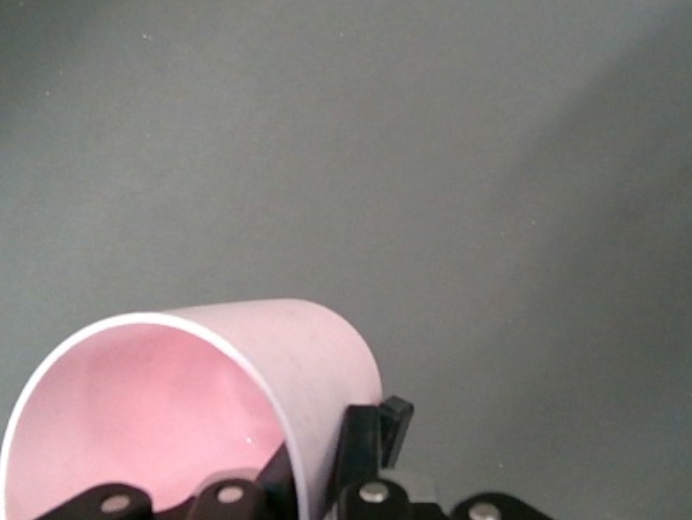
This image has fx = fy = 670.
> For my depth test, please say which of pixel 575,100 and the cup at 162,407 is the farther object.
Pixel 575,100
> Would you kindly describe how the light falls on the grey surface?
Dim and uneven, with soft shadows.
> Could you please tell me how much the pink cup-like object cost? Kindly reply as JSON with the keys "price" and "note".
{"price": null, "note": "The price can't be told from the photo."}
> Tell me how far into the scene pixel 338,419 sits, measured from the camera.
15.5 centimeters
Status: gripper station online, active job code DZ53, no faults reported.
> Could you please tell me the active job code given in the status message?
The active job code is DZ53.
> If I'm looking through this camera, how far away is pixel 169,441?
20.3 centimeters
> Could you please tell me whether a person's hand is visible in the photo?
No, none is visible.
